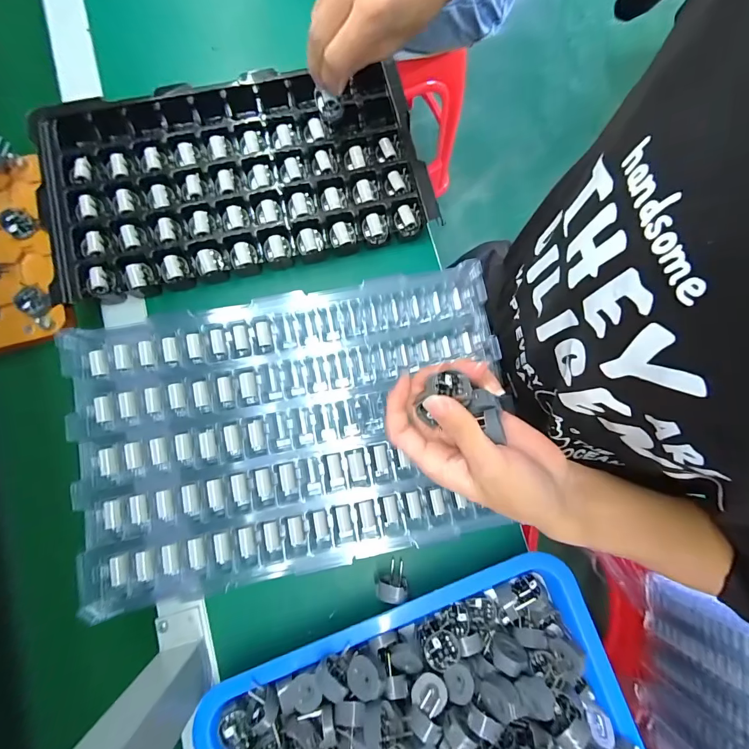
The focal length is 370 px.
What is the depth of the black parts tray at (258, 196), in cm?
36.5
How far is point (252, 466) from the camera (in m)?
0.298
